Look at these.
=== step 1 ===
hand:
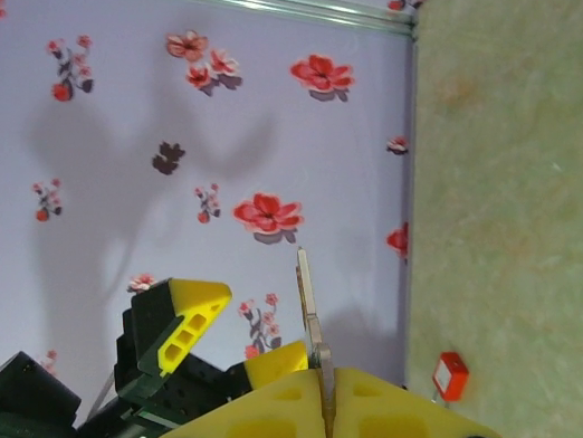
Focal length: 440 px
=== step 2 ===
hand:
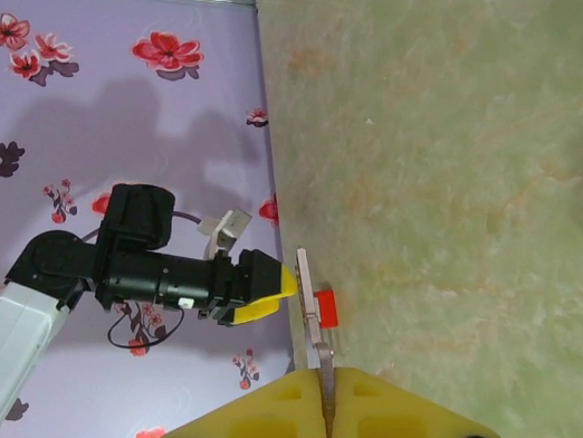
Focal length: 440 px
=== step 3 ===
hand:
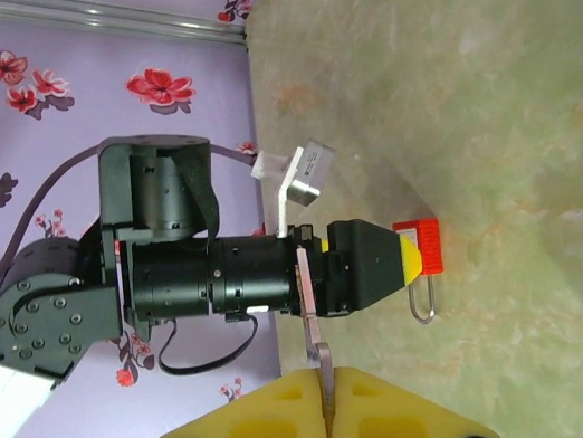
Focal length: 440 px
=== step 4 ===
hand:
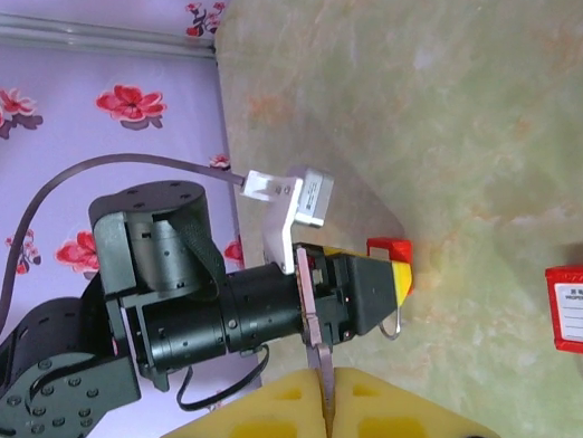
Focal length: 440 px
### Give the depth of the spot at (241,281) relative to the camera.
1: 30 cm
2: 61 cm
1: 30 cm

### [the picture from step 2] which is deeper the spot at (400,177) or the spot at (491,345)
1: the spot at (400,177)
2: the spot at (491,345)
1: the spot at (400,177)

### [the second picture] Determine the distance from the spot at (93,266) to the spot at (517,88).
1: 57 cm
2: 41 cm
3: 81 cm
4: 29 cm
2: 41 cm

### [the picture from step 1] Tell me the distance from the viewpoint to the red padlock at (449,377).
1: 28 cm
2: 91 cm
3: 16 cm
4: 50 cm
4: 50 cm

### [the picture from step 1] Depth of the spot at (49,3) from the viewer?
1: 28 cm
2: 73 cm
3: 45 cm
2: 73 cm

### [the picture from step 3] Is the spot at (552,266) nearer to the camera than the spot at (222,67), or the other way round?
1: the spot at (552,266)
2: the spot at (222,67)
1: the spot at (552,266)

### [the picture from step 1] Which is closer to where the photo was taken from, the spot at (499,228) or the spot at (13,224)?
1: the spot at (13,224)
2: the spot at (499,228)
2: the spot at (499,228)

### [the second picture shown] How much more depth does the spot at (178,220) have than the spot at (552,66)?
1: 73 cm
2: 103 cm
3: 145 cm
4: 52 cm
4: 52 cm

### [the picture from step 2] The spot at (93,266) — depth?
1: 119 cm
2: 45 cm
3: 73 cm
2: 45 cm

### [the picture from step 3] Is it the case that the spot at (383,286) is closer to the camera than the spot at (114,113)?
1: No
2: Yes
2: Yes

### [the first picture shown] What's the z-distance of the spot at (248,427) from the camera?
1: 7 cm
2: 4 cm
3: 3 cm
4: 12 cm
1: 7 cm

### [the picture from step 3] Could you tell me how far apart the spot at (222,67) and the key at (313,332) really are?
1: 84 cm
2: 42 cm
1: 84 cm

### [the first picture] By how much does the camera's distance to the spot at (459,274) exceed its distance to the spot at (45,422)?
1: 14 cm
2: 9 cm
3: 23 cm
3: 23 cm

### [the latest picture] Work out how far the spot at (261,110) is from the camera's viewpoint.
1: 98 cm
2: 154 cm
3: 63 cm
3: 63 cm

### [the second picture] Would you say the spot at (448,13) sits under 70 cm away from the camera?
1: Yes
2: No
1: Yes

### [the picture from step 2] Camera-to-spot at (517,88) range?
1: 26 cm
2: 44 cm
1: 26 cm

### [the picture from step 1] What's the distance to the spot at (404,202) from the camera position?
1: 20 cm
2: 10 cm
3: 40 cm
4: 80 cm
4: 80 cm

